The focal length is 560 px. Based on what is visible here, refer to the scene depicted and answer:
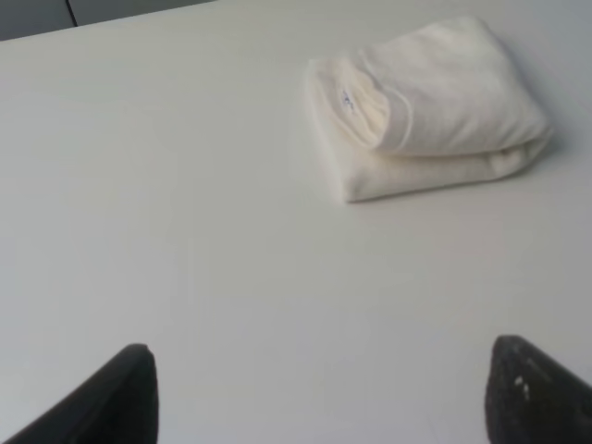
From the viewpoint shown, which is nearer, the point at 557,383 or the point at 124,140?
the point at 557,383

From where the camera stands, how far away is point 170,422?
1.271ft

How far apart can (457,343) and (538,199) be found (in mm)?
166

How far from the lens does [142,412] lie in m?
0.111

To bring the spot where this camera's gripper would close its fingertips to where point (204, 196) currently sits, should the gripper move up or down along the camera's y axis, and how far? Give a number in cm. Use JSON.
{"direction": "up", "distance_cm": 5.5}

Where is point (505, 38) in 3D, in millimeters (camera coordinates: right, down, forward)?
(226, -207, 627)

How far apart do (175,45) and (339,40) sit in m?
0.177

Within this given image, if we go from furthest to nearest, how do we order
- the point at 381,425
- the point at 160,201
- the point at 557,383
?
1. the point at 160,201
2. the point at 381,425
3. the point at 557,383

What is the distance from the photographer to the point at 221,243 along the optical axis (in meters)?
0.469

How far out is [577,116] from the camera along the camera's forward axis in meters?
0.563

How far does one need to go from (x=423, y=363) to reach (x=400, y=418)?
44 mm

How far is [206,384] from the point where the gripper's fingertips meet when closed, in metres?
0.299

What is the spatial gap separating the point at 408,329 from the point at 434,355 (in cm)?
2.6

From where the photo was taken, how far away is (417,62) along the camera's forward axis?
1.756 feet

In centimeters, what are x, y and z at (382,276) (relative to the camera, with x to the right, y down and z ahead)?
(6.6, 4.1, 45.4)

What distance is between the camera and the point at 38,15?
27.42 inches

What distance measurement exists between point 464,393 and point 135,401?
1.120ft

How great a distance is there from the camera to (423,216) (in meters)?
0.487

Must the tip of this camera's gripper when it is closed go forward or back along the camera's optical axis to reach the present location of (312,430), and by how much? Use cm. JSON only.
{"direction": "forward", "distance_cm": 26.2}

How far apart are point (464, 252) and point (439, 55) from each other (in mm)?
197

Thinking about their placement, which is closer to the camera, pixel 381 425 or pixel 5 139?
pixel 381 425

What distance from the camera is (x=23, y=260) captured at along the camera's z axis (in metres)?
0.457

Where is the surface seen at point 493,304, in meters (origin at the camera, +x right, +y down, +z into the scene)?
(0.151, 0.062, 0.442)

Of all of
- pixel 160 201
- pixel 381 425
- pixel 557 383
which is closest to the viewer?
pixel 557 383

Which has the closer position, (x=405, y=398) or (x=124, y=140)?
(x=405, y=398)

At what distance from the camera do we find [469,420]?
392mm

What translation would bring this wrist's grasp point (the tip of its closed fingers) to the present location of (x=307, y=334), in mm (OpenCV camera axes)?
(2, 53, 301)
